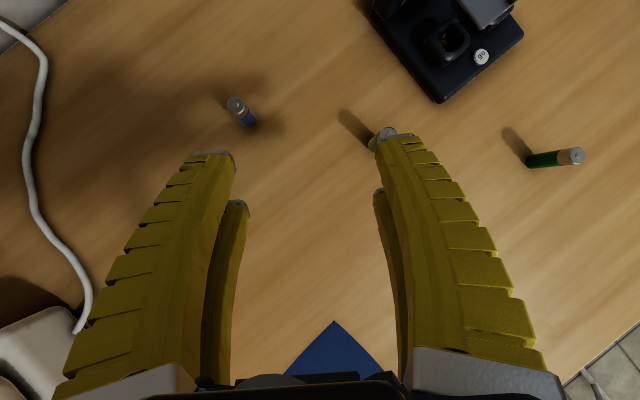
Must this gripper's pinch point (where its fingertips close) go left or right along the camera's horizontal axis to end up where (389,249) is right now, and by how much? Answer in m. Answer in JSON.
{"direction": "right", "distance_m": 0.036}

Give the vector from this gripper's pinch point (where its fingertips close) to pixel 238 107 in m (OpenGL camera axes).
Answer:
(-0.057, 0.065, -0.076)

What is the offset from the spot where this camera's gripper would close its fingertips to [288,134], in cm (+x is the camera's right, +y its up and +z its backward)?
(-2.4, 5.5, -12.6)

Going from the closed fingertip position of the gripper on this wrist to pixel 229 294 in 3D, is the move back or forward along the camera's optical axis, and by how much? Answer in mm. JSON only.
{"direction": "back", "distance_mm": 32}

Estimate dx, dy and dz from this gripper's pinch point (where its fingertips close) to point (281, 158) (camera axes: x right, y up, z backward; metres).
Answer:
(-0.031, 0.032, -0.127)

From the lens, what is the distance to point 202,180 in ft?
0.379

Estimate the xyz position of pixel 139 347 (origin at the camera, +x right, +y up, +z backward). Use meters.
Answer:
(-0.039, -0.032, -0.062)

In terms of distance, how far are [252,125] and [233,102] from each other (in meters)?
0.046

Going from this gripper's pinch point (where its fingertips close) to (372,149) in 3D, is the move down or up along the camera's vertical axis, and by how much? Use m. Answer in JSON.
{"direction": "up", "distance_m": 0.040}

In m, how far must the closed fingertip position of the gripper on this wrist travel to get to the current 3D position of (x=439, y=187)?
0.068

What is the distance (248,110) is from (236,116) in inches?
0.51

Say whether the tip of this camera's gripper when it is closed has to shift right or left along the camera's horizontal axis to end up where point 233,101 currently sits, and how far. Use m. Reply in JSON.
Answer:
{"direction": "left", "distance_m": 0.061}

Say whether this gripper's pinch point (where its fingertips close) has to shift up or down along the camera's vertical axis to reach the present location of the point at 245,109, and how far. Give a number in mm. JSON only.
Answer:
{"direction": "up", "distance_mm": 64}

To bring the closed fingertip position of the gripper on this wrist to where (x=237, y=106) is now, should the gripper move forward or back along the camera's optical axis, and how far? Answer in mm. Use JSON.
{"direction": "forward", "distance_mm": 75}

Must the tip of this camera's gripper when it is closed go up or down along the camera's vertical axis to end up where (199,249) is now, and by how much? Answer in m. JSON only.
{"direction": "down", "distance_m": 0.023}

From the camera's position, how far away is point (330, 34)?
0.271 m

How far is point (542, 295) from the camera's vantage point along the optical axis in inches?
11.19

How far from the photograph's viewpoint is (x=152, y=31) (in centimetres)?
26.7

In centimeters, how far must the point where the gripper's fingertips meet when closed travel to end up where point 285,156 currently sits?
13.4
